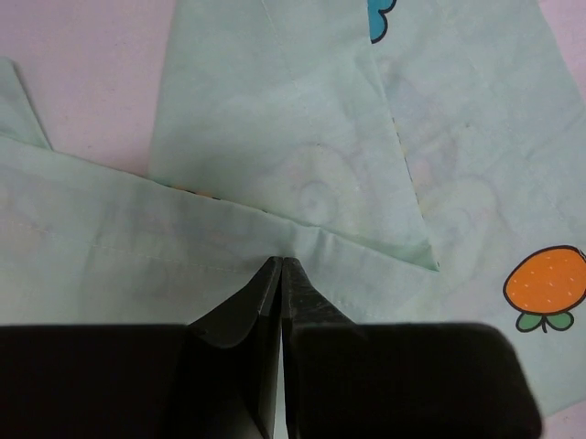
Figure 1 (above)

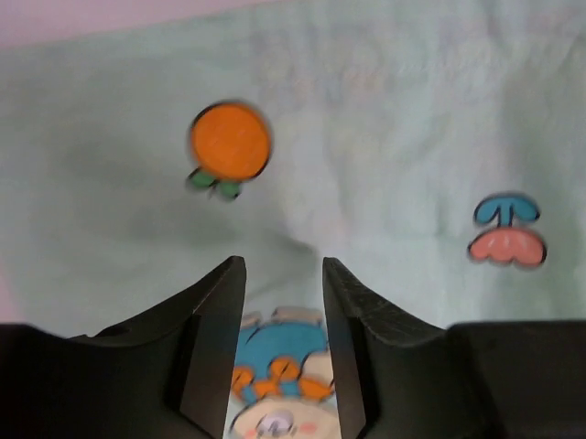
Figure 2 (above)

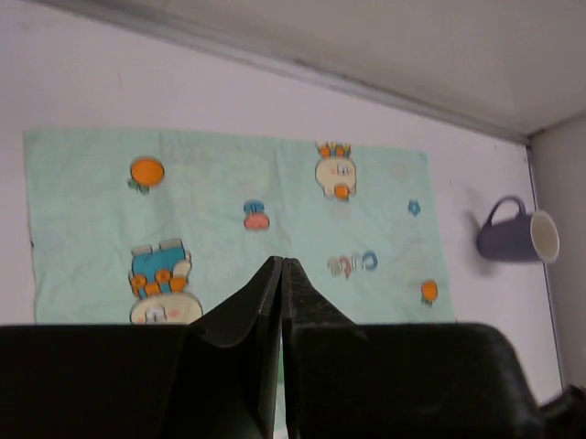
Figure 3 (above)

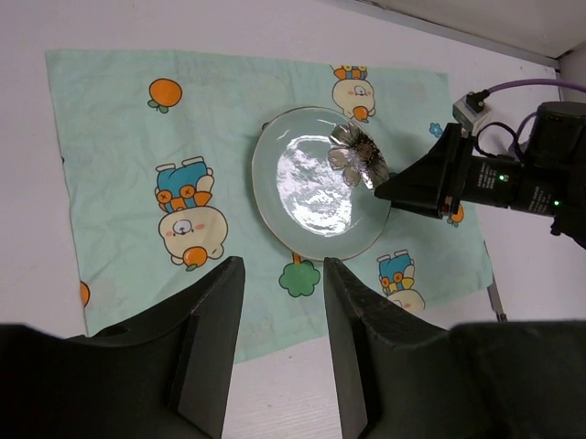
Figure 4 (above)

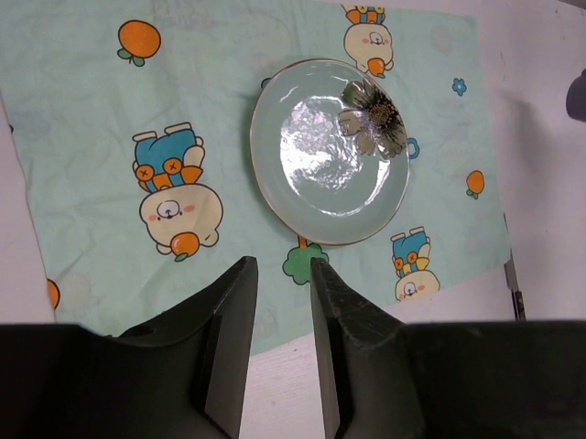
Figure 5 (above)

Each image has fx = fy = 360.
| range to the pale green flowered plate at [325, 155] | 39.0 centimeters |
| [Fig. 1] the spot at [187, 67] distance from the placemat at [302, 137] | 4.5 centimeters |
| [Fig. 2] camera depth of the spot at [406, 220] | 17.1 centimeters |
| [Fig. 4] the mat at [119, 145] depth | 37.1 centimeters |
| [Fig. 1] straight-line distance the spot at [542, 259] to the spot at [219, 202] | 13.1 centimeters |
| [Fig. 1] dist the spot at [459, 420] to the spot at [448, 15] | 12.9 centimeters |
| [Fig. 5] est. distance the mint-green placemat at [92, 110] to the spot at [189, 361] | 30.5 centimeters |
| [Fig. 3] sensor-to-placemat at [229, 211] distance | 43.0 centimeters |
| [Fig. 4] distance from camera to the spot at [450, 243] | 54.5 centimeters |
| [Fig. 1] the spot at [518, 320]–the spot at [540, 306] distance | 1.1 centimeters |
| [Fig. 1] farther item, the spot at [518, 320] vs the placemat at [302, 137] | the spot at [518, 320] |
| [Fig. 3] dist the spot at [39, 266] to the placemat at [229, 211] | 19.6 centimeters |
